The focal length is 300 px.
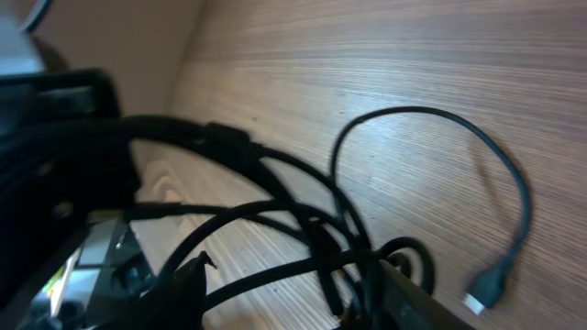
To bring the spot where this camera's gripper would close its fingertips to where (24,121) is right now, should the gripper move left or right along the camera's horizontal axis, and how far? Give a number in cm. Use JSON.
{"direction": "left", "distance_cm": 8.8}

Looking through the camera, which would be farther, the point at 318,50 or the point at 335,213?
the point at 318,50

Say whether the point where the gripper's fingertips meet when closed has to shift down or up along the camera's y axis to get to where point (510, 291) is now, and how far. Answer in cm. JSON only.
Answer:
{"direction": "down", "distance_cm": 6.6}

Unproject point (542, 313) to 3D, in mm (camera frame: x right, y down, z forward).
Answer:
(187, 110, 219)

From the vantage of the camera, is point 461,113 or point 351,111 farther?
point 351,111

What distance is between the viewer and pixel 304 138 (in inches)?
17.13

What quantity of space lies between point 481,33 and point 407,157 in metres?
0.14

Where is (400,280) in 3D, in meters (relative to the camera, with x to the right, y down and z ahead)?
(0.028, 0.030, 0.076)

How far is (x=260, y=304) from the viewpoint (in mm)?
428

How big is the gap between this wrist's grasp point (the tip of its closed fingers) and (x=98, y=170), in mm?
99

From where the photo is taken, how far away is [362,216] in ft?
1.12

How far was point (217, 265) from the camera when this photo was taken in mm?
523

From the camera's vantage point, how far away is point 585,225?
212 mm

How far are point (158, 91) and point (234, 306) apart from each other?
64.5cm

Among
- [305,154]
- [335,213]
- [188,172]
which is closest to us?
[335,213]

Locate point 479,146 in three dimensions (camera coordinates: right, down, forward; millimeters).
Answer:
(173, -17, 271)

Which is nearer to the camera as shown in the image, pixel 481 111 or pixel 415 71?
pixel 481 111

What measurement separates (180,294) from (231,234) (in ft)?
1.50

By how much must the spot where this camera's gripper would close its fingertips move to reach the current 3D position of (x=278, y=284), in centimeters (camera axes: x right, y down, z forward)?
(-1.7, 13.2, 31.7)

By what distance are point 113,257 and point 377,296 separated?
8.886ft

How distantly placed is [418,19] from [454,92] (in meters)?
0.11

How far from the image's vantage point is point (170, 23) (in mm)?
806

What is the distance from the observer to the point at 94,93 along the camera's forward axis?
0.12 meters

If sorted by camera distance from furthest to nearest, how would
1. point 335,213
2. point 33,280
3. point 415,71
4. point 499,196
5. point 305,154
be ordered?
point 305,154, point 335,213, point 415,71, point 499,196, point 33,280

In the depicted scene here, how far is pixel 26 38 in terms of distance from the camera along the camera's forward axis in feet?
0.57

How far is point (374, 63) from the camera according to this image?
14.68 inches

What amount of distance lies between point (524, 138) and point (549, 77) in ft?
0.18
